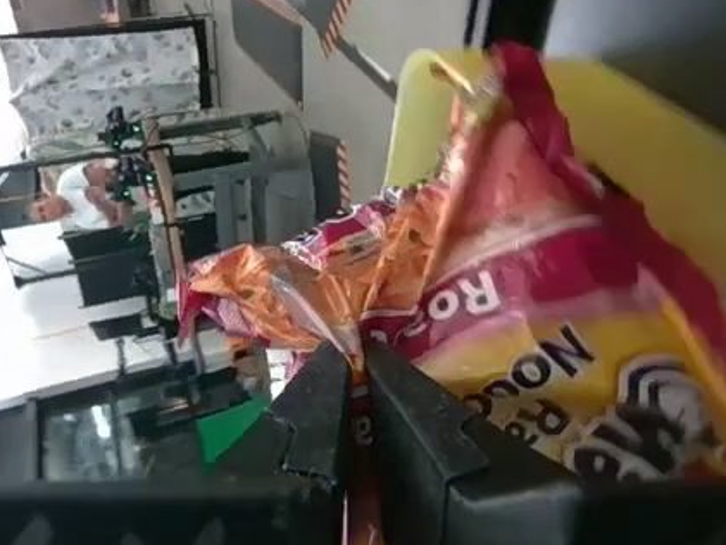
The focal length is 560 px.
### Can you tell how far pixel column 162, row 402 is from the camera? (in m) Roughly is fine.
5.35 meters

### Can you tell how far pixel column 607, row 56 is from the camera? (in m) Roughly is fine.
0.21 meters

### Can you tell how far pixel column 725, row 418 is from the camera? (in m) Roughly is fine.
0.11 meters

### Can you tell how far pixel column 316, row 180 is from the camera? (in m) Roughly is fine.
2.98 meters

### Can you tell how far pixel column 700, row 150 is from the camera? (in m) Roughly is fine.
0.17 meters

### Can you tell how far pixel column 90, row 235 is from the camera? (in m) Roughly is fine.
3.25 meters

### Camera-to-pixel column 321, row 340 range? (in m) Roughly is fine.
0.11 meters

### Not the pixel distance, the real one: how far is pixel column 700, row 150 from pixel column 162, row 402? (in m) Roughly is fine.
5.74 meters

